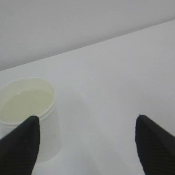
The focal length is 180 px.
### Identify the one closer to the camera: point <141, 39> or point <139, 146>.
Point <139, 146>.

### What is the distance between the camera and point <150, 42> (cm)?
45.8 cm.

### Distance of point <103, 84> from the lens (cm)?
33.4 cm.

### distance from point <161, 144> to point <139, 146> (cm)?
2.7 cm.

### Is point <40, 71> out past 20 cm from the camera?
Yes.

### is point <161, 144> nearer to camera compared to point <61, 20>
Yes.

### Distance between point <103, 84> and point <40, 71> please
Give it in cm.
14.4 cm.

